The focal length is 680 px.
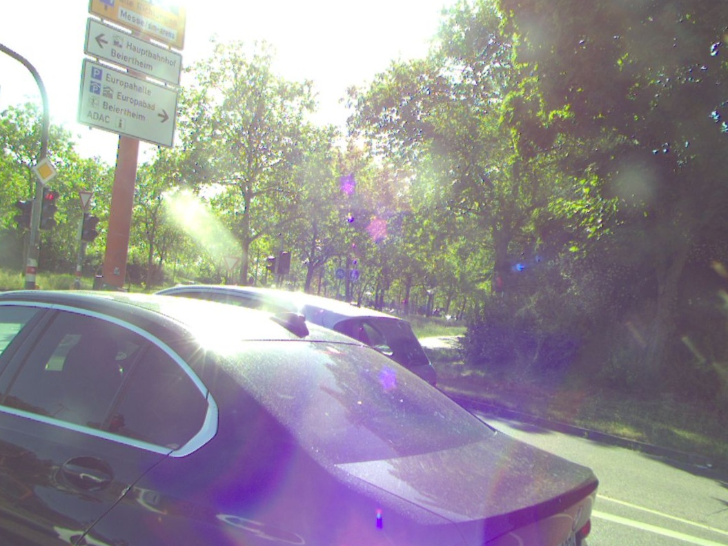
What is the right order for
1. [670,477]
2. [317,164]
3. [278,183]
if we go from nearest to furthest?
1. [670,477]
2. [317,164]
3. [278,183]

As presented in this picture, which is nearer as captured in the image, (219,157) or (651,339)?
(651,339)

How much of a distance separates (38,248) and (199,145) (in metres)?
53.3

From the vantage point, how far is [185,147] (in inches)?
1428

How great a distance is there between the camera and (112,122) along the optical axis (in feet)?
42.5

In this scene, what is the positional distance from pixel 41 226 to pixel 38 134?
28790 millimetres

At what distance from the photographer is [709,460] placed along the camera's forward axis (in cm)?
986

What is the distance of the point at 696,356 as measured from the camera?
46.0 ft

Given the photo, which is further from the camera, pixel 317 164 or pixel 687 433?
pixel 317 164

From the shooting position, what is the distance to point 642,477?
27.4ft

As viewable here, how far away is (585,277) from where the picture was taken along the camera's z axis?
18821mm

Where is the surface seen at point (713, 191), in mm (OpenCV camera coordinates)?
(6013, -1335, 11900)

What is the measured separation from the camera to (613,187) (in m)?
12.7

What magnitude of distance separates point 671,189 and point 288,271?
13.2 m

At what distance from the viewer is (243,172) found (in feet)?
111

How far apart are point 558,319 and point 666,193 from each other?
4.67 meters

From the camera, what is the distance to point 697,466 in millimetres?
9950

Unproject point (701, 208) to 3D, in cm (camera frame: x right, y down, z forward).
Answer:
(581, -107, 1189)

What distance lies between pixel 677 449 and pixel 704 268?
7.42 metres

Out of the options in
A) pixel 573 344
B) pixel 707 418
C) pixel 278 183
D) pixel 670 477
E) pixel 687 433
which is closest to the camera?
pixel 670 477

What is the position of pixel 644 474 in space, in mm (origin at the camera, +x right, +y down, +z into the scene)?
(3563, 2472, 8591)

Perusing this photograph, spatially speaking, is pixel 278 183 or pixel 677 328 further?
pixel 278 183

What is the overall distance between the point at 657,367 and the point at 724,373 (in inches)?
54.8
